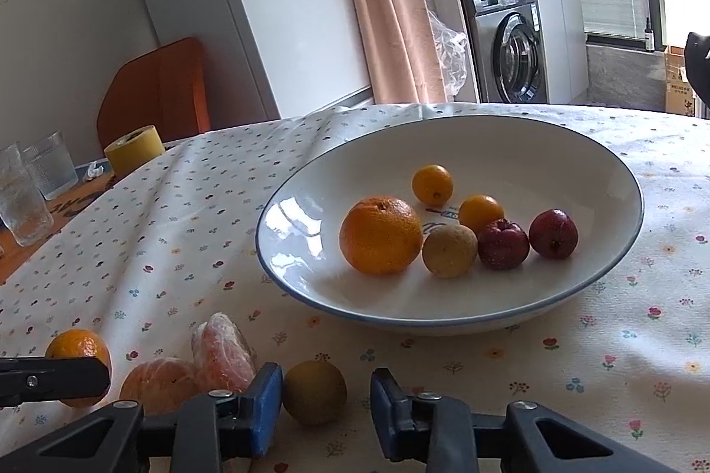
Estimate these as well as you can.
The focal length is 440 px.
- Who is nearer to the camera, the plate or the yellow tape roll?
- the plate
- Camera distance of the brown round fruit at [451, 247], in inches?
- 8.0in
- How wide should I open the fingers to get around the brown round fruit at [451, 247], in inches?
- 1.0in
